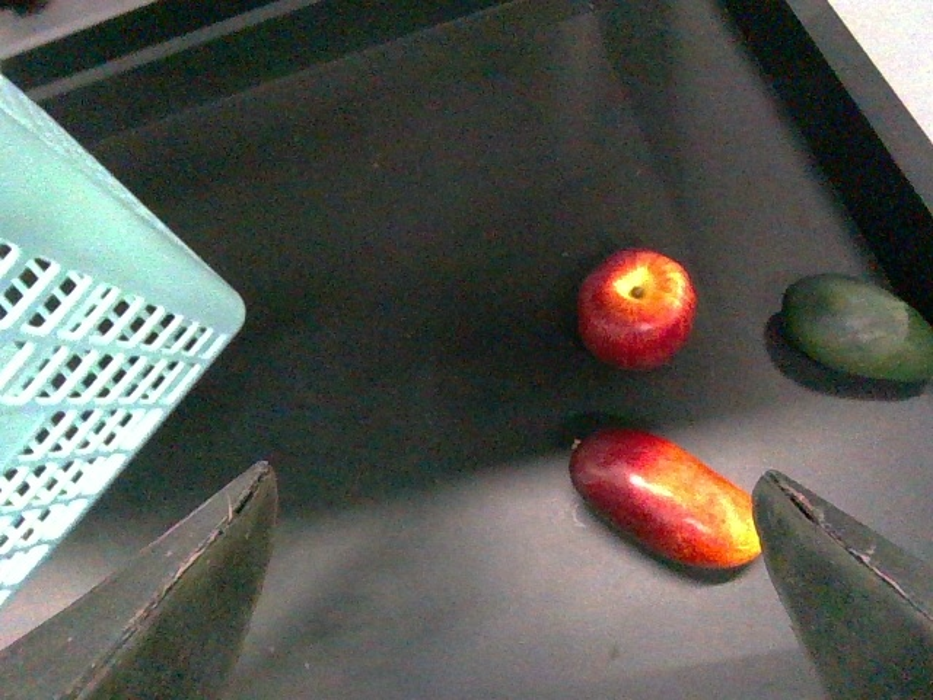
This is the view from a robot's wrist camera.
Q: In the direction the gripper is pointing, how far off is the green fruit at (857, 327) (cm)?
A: 24.5
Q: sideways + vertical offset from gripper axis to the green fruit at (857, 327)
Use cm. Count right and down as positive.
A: 23.5, 9.4
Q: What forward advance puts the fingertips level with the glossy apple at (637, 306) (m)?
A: 0.270
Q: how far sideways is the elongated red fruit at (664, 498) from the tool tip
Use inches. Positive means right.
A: 4.2
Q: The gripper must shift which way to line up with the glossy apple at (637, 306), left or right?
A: right
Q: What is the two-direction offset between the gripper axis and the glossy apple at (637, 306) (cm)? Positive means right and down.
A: 10.3, 9.2
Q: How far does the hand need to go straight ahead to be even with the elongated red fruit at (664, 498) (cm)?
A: 17.9
